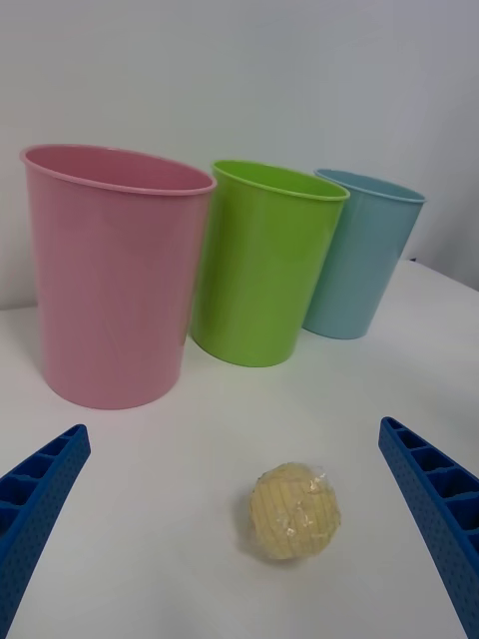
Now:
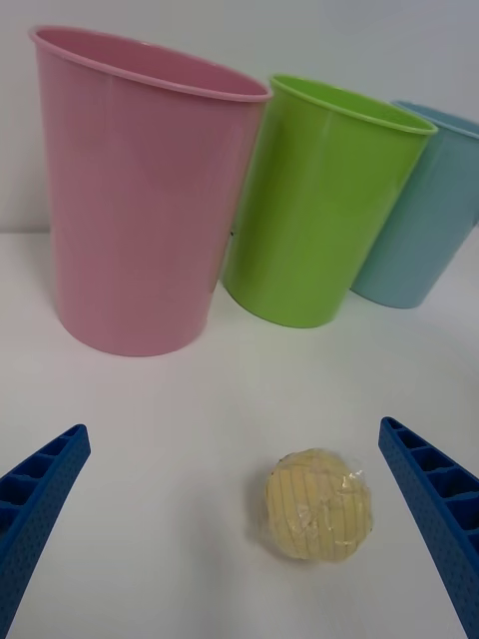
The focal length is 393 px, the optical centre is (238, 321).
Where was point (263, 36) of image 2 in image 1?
[202, 128]
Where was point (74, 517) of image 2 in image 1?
[86, 554]
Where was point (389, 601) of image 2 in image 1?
[364, 584]
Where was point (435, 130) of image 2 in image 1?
[348, 195]
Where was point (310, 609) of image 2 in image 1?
[299, 600]
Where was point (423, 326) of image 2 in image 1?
[369, 353]
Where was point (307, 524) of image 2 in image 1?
[287, 525]
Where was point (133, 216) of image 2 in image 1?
[113, 289]
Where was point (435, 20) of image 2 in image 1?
[339, 105]
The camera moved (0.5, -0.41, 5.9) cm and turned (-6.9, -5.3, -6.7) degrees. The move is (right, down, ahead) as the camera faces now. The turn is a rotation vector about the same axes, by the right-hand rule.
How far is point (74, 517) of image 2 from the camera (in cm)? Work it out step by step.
Match in image 1: (86, 554)
Lens distortion: small
Corrected for the turn = (86, 554) rotated by (6.9, 5.3, 6.7) degrees = (113, 473)
Shift in y = 473 − 517 = -44 px
Pixels from centre = 473 − 321 = 152 px
Depth = (focal length × move down − pixels from centre × move ahead) ÷ shift = (393 × (-0.41) − 152 × 5.9) ÷ (-44) = (-161.13 − 896.8) ÷ (-44) = -1057.93 ÷ (-44) = 24.0 cm
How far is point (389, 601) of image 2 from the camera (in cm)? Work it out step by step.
Match in image 1: (364, 584)
Lens distortion: small
Corrected for the turn = (364, 584) rotated by (6.9, 5.3, 6.7) degrees = (367, 541)
Shift in y = 541 − 601 = -60 px
Pixels from centre = 541 − 321 = 220 px
Depth = (focal length × move down − pixels from centre × move ahead) ÷ shift = (393 × (-0.41) − 220 × 5.9) ÷ (-60) = (-161.13 − 1298) ÷ (-60) = -1459.13 ÷ (-60) = 24.3 cm
